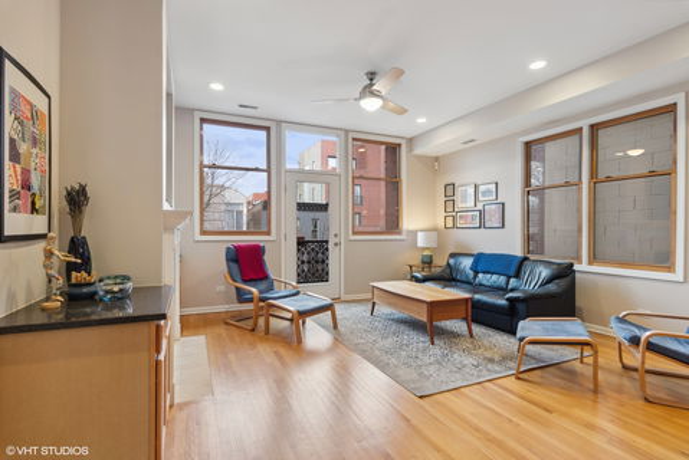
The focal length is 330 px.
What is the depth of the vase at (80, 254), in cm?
192.7
